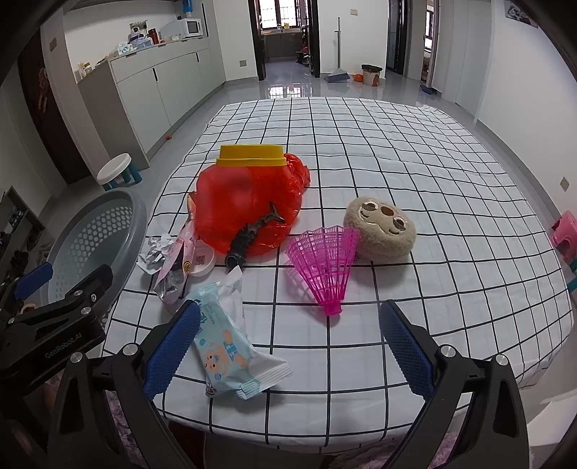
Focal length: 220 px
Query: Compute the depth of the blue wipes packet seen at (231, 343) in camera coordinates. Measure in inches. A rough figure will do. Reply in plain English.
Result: From the viewpoint of this photo, the blue wipes packet seen at (231, 343) is 5 inches away.
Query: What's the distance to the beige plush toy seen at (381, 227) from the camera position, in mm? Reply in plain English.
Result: From where the picture was taken, the beige plush toy seen at (381, 227) is about 185 millimeters away.
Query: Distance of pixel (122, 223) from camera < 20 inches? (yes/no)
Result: Yes
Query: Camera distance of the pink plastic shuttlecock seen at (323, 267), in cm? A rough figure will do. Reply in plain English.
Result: The camera is separated from the pink plastic shuttlecock seen at (323, 267) by 18 centimeters.
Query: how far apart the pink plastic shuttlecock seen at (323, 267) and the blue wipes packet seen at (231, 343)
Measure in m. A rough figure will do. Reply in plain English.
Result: The vector from the pink plastic shuttlecock seen at (323, 267) to the blue wipes packet seen at (231, 343) has a length of 0.09 meters.
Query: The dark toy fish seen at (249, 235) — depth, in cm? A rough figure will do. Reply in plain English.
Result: The estimated depth of the dark toy fish seen at (249, 235) from the camera is 21 centimeters.
